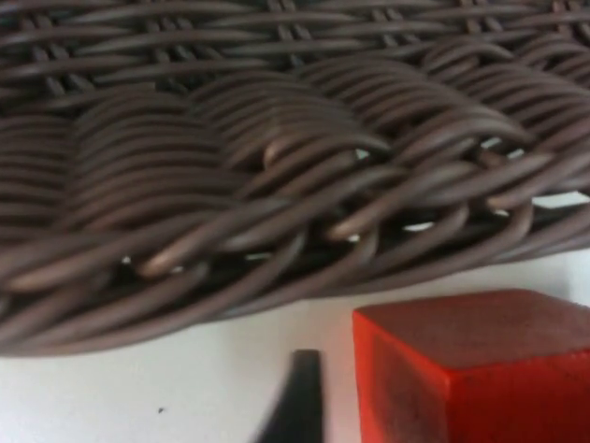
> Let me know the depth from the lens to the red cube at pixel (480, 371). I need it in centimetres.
It's about 9.6 cm away.
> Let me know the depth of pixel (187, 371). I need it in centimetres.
It's about 13.2 cm away.
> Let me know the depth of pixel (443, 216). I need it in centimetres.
It's about 7.8 cm away.
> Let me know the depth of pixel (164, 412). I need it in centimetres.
It's about 13.1 cm away.
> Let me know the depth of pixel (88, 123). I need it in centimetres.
It's about 10.6 cm away.
